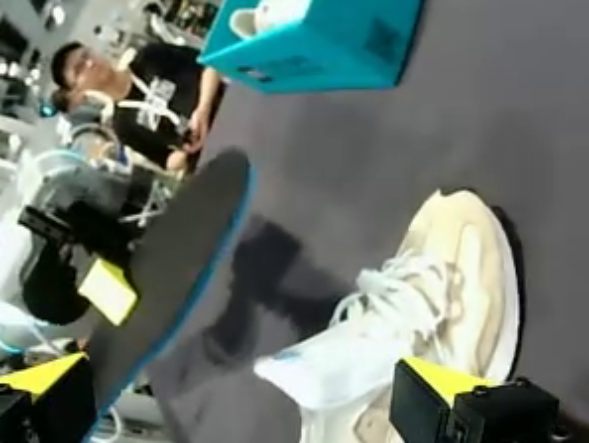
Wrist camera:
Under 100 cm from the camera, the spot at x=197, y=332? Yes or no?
Yes.
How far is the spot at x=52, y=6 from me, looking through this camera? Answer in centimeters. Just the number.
588
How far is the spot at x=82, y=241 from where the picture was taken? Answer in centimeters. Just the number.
29
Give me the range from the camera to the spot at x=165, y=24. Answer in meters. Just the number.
3.96
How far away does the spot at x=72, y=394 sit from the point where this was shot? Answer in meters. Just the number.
0.09
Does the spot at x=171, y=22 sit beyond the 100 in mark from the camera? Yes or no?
Yes.
